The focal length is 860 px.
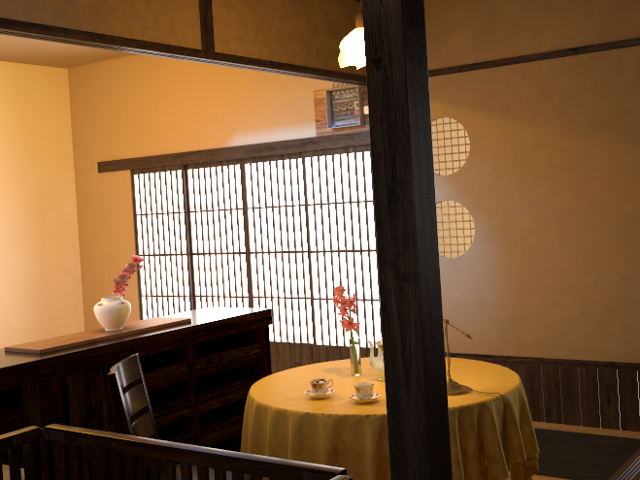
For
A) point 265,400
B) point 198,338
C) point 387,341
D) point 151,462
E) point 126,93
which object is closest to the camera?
point 387,341

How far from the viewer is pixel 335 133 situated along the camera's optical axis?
6693mm

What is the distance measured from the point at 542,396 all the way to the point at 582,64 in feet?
7.32

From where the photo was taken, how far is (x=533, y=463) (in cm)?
419

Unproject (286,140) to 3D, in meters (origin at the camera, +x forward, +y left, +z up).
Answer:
(6.97, 0.27, 0.81)

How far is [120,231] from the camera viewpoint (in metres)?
8.17

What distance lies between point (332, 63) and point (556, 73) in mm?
1507

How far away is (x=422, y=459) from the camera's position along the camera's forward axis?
1.98m

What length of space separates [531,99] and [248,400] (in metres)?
2.95

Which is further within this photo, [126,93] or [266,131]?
[126,93]

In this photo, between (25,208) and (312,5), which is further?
(25,208)

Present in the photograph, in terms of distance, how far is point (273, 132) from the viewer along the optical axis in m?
7.04

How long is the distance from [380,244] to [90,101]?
22.5ft

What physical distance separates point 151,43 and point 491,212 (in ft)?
8.86

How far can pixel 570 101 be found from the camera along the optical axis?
563 cm

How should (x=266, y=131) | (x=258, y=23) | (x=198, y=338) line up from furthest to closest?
(x=266, y=131) → (x=258, y=23) → (x=198, y=338)

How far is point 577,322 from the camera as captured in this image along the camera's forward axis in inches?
225

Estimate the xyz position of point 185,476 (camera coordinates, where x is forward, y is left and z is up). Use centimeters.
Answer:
(237, 37, -65)

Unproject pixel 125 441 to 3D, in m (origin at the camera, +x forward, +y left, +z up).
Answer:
(2.48, 0.56, -0.58)

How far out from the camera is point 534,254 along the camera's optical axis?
585cm

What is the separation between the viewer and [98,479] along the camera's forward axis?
2.58 meters

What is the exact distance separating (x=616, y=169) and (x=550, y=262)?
0.75 m
